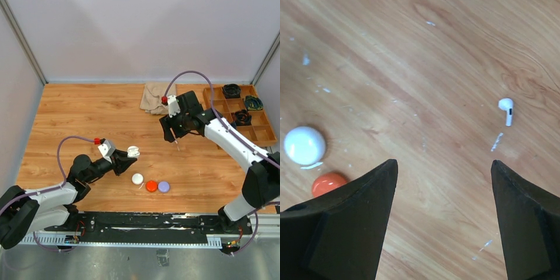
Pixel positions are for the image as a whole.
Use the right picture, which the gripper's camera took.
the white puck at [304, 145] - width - 50 mm
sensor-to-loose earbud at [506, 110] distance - 266 mm
